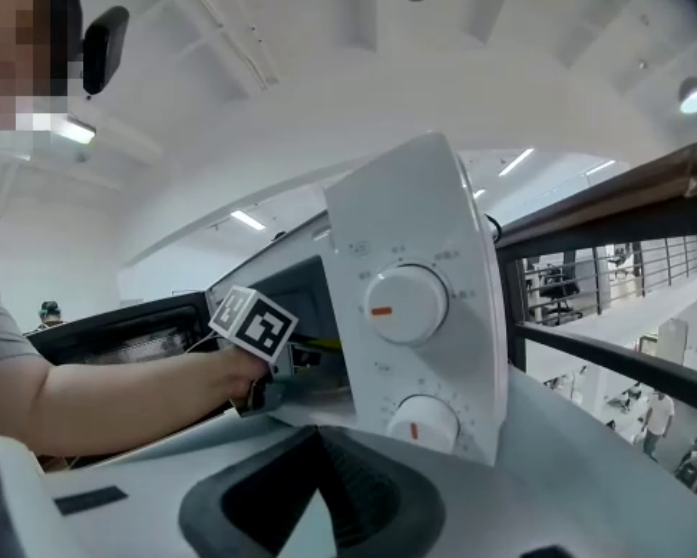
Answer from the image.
(1) What distance separates the surface at x=200, y=248 from the camera? A rough figure will do.
Solution: I'd estimate 4.0 meters.
(2) What distance separates the surface at x=471, y=422 from the camera? A rough figure will do.
Solution: I'd estimate 0.1 meters.
(3) What distance separates the surface at x=132, y=230 from the camera? A rough figure will do.
Solution: I'd estimate 2.1 meters.
(4) What distance separates the surface at x=208, y=132 from the camera? A rough figure will do.
Solution: I'd estimate 2.0 meters.
(5) What distance separates the surface at x=416, y=290 from the camera? A rough figure will do.
Solution: I'd estimate 0.1 meters.
(6) What distance separates the surface at x=139, y=271 from the camera? A rough figure will do.
Solution: I'd estimate 2.4 meters.
